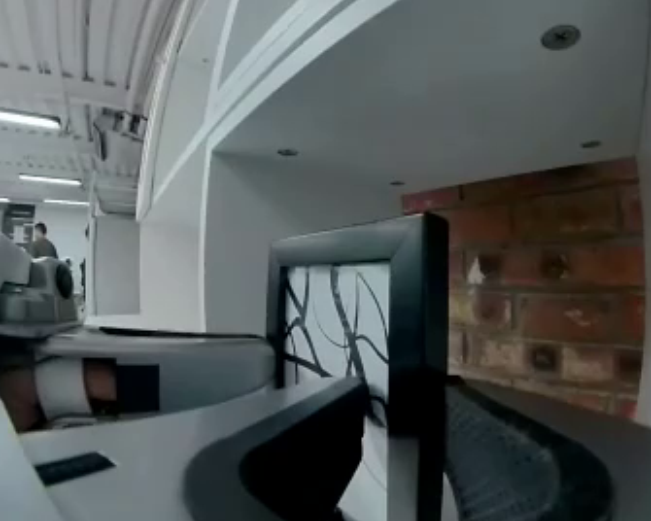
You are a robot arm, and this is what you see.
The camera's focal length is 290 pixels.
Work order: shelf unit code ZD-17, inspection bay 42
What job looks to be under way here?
Placing or picking up a picture frame
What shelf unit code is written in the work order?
The shelf unit code is ZD-17.
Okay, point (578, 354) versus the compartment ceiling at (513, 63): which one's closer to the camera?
compartment ceiling at (513, 63)
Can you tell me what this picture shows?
A dark-framed picture with a black branch-like design stands by a gripper in a white shelf compartment backed by red brick, with a bright room and a person in the background.
